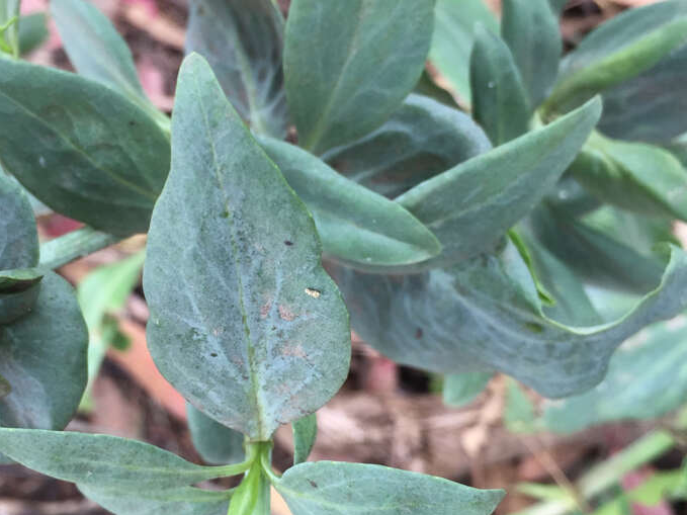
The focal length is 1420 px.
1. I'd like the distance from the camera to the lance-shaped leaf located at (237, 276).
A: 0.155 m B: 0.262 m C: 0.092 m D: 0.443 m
B: 0.262 m
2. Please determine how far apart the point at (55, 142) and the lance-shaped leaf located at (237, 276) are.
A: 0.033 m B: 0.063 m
B: 0.063 m
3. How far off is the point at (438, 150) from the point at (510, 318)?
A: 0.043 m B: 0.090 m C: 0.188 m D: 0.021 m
A: 0.043 m
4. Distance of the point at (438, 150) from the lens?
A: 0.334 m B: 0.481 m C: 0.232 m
A: 0.334 m
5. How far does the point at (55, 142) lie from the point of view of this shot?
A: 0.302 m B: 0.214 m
A: 0.302 m
